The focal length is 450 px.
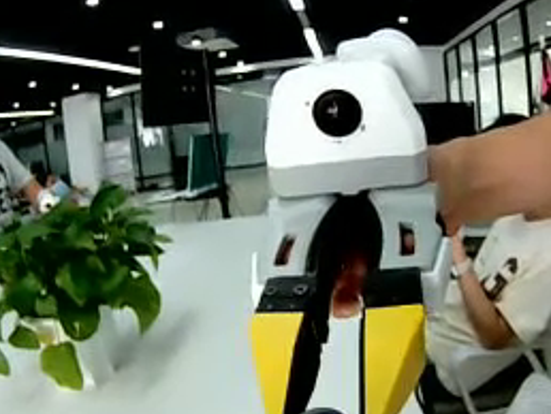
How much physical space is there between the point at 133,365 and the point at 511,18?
5219 millimetres

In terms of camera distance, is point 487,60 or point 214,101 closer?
point 214,101

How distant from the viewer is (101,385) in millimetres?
653

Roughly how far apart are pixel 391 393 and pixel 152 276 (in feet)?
3.789

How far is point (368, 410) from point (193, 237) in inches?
60.58

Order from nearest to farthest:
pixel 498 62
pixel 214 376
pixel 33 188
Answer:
pixel 214 376
pixel 33 188
pixel 498 62

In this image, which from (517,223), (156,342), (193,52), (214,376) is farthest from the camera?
(193,52)

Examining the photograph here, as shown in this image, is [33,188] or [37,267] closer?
[37,267]

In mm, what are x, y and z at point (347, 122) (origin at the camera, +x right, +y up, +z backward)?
(32, 39, -204)

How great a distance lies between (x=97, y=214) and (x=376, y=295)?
589mm

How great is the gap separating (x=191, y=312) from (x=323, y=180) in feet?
2.539

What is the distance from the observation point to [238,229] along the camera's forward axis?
1.665 m

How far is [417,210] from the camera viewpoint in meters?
0.200

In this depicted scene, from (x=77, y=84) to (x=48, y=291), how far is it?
5800mm

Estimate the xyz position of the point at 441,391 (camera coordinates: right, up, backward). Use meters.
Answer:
(0.416, -0.464, -1.019)

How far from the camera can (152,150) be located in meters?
5.432

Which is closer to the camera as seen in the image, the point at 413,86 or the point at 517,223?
the point at 413,86

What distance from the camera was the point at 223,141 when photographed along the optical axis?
203.9cm

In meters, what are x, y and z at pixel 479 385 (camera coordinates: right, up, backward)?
(0.504, -0.437, -0.976)

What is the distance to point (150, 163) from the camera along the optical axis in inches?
215.11

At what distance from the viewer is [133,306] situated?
66.7 centimetres

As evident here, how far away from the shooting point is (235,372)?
0.663m

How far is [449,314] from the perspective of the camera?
40.51 inches
